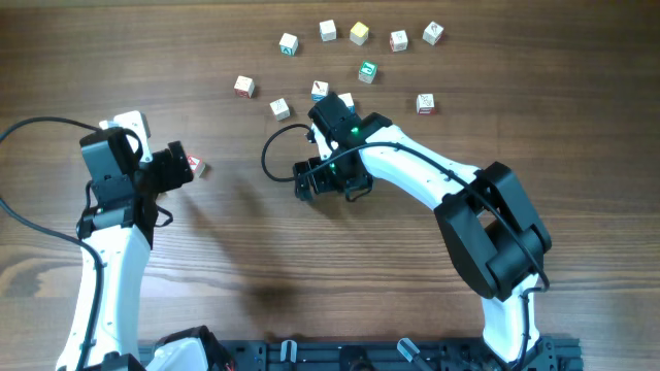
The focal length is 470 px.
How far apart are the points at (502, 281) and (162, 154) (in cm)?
51.6
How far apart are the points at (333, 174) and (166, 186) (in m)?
0.269
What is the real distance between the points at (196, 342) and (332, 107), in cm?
39.7
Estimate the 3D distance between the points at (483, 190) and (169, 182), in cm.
47.6
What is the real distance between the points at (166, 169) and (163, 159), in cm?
1.7
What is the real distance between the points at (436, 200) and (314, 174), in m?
0.325
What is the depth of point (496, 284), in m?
0.498
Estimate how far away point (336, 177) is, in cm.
79.3
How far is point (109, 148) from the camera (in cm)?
58.6
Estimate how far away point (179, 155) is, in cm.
75.4
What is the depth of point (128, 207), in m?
0.566
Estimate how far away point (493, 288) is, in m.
0.498
